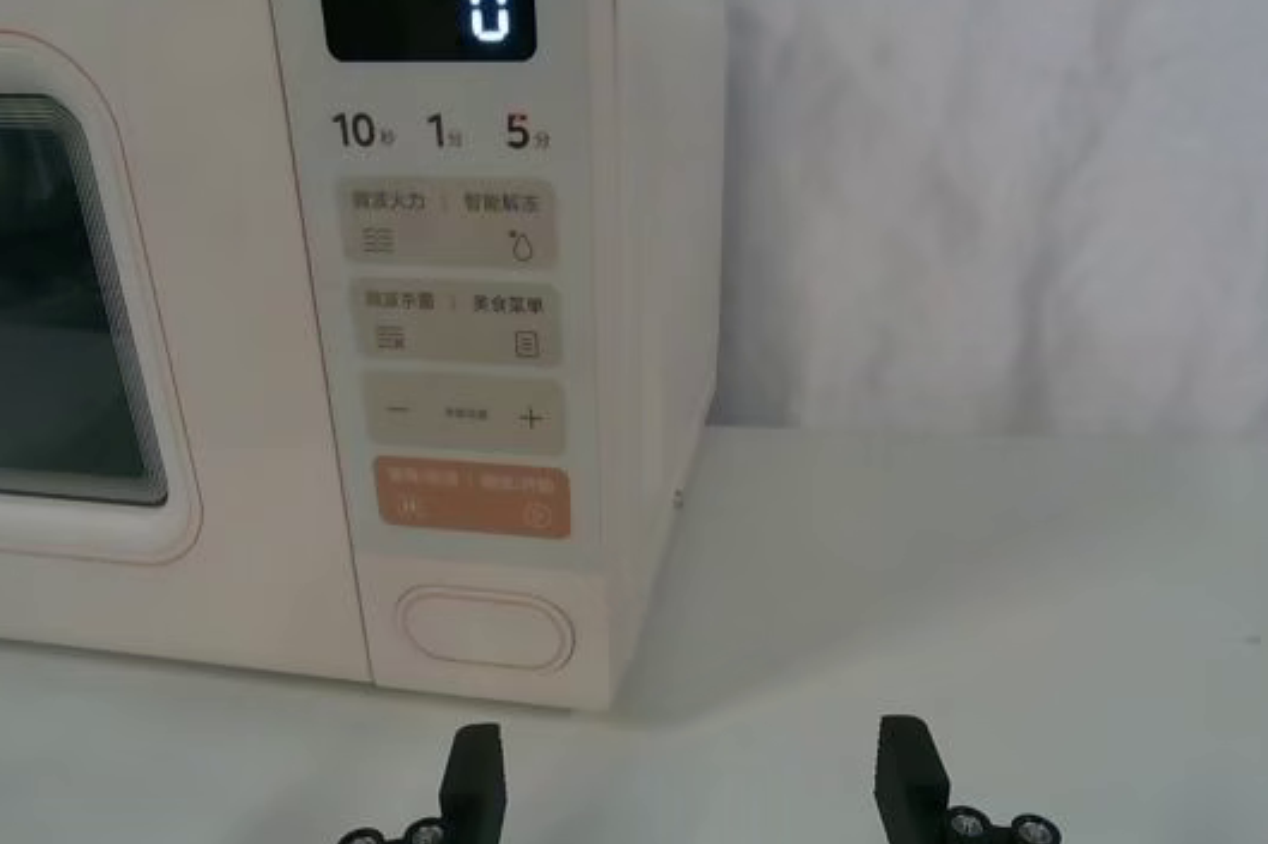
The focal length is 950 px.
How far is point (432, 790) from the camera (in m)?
0.289
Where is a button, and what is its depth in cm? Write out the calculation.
Pixel: (468, 627)
Edge pixels: (400, 618), (574, 638)
Span in the image = √((574 - 400)² + (638 - 618)²) = 175 px
True span ≈ 5.6 cm
Distance from the camera = focal length × true span / span in the image = 950 × 5.6 / 175 = 30.4 cm
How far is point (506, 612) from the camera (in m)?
0.290
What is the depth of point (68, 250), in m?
0.272
